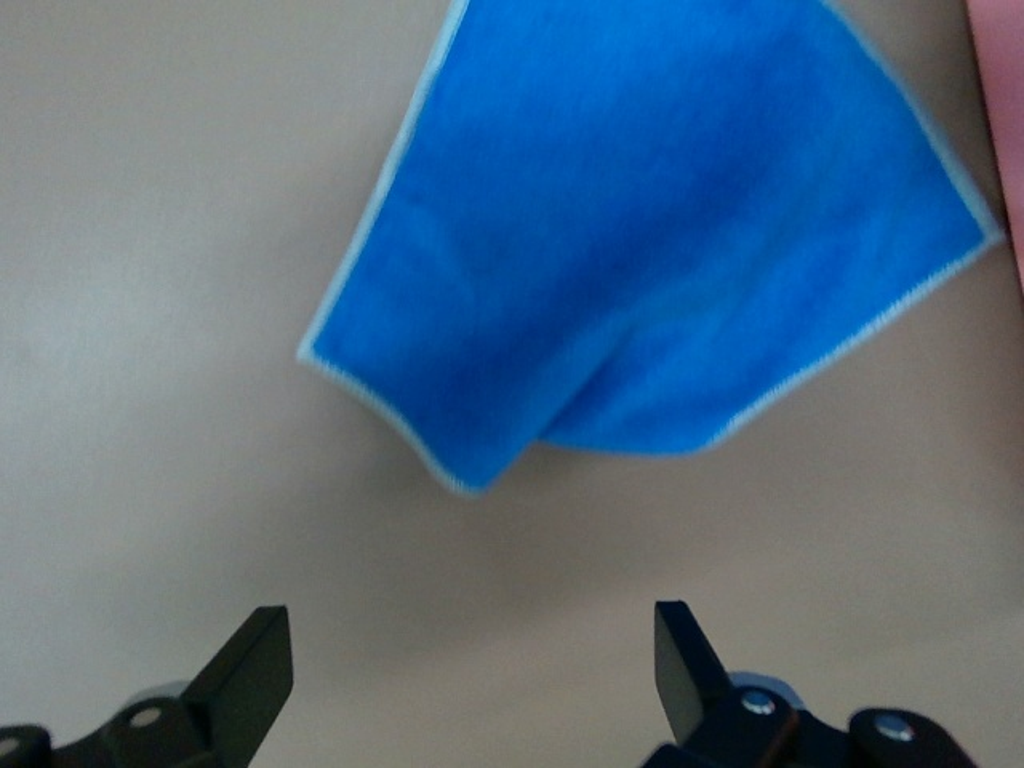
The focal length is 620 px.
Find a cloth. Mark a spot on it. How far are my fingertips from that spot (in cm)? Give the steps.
Where the fingertips would meet: at (474, 611), depth ≈ 16.4 cm
Cloth: at (656, 256), depth ≈ 25.8 cm
Ahead = object depth - fingertip depth = 25.8 - 16.4 = 9.4 cm
Right of the fingertips ≈ 7.0 cm
Down from the fingertips ≈ -11.4 cm
Distance = √(ahead² + right² + down²) = √(9.4² + 7.0² + (-11.4)²) = 16.3 cm
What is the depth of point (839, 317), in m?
0.266
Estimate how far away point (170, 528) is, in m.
0.343
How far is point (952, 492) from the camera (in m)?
0.302
